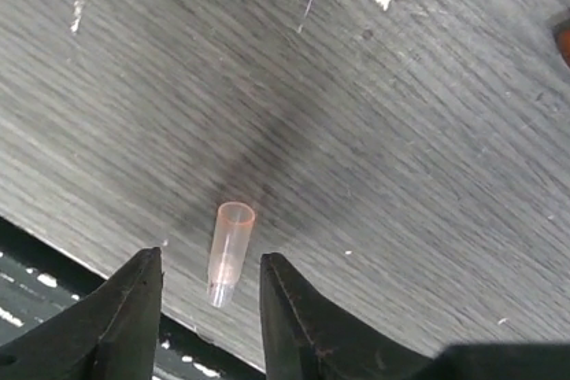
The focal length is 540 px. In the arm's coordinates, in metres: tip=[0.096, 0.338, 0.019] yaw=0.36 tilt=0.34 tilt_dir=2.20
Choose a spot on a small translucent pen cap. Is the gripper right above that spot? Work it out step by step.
Small translucent pen cap: at (234, 220)
Spot straight below the gripper: (211, 253)
Offset right in the picture ≈ 0.007 m
Offset up in the picture ≈ 0.012 m
Picture right, in the arm's axes = (cos(yaw), sin(yaw)) = (cos(0.36), sin(0.36)) = (0.936, 0.352)
Picture up, in the arm's axes = (-sin(yaw), cos(yaw)) = (-0.352, 0.936)
Move = offset right × picture right + offset up × picture up = 0.007 × (0.936, 0.352) + 0.012 × (-0.352, 0.936) = (0.002, 0.014) m
New position = tip + move = (0.096, 0.338) + (0.002, 0.014) = (0.098, 0.352) m
Length of the move = √(0.002² + 0.014²) = 0.014 m
Lined up (within 0.02 m)? 0.014 < 0.02, so yes
